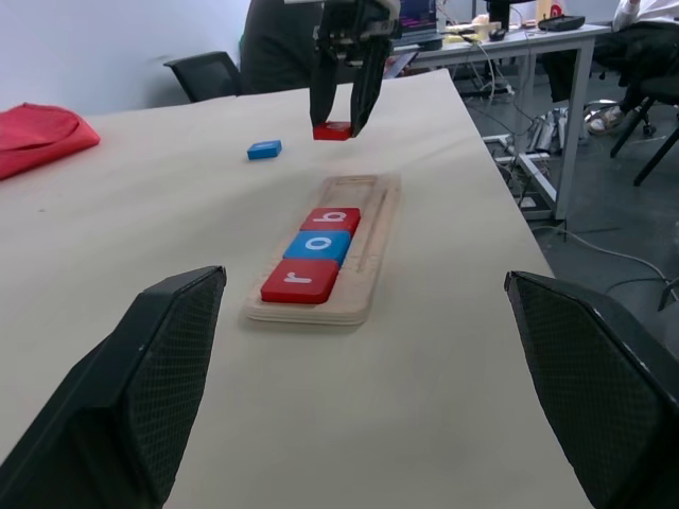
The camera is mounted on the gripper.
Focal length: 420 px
> Range to the spot at pixel 562,176 (cm)? A rough figure will do.
About 143 centimeters from the camera.
> What's the distance from my viewpoint to the spot at pixel 597,326 (cm)? A rough figure will do.
It's 7 centimeters away.
> Camera distance of the spot at pixel 582,314 (cm)? A rough figure will do.
Depth: 7 centimeters.
> Is the spot at pixel 471,181 less than 20 centimeters away from where the picture was taken?
No.
> Out of the spot at pixel 334,36 and the spot at pixel 364,295, which one is the farther away?
It would be the spot at pixel 334,36.
> What's the distance from my viewpoint to the spot at pixel 189,333 (cm)? A rough figure will do.
Depth: 8 centimeters.
> how far is it the spot at pixel 582,314 to the spot at pixel 364,295
Measure in cm. A rough figure will do.
12 centimeters
> I want to know how far the spot at pixel 189,333 is from the spot at pixel 562,176. Measure in cm. A rough figure will do.
approx 160 centimeters
